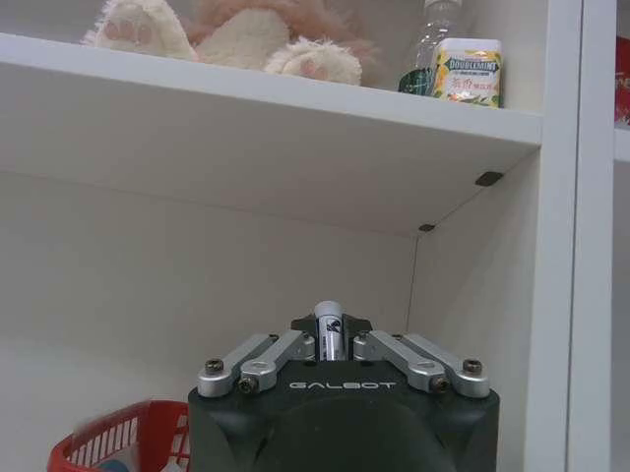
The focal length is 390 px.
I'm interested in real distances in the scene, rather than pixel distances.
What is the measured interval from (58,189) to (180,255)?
16.5 centimetres

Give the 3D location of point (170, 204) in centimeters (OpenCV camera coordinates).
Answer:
(-15.8, -4.0, 43.6)

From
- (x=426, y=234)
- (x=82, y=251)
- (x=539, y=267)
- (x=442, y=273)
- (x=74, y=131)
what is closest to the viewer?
(x=539, y=267)

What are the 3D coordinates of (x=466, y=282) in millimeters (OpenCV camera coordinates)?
(109, 31, 268)

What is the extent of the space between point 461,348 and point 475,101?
0.536ft

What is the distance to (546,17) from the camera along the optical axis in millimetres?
214

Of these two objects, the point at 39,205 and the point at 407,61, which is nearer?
the point at 407,61

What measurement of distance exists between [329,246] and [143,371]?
0.775 feet

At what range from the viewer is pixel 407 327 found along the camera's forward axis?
1.336 ft

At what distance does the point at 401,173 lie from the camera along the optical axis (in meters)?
0.262

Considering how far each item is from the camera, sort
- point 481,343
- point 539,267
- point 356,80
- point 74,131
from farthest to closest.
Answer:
point 74,131
point 356,80
point 481,343
point 539,267

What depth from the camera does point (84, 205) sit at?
43.5 cm

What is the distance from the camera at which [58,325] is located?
409 mm

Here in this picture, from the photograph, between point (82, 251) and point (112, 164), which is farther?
point (82, 251)

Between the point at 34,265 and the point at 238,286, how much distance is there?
22.8cm

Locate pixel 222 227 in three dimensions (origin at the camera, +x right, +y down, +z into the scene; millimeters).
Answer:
(-97, -13, 431)

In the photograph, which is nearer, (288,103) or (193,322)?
(288,103)

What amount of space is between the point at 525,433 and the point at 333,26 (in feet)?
1.251

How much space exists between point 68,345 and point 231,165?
28.0cm

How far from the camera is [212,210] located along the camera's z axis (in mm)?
434

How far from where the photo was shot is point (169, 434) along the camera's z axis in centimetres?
37.0

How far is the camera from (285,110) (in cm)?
20.7

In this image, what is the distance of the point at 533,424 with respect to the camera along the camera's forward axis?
0.557 ft
